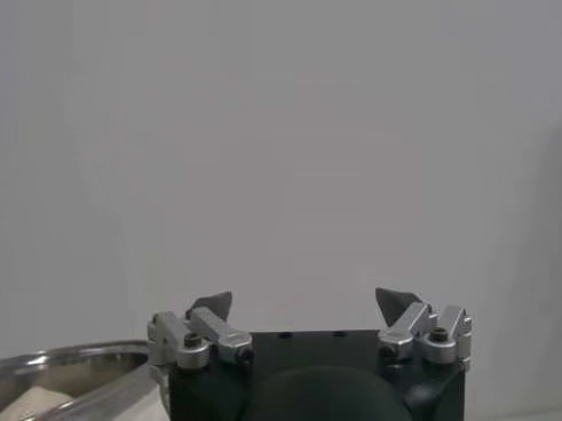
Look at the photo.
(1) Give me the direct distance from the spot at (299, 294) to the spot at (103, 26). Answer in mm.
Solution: around 530 millimetres
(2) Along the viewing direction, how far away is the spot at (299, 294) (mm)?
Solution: around 581 millimetres
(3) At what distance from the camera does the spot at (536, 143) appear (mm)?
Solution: around 595 millimetres
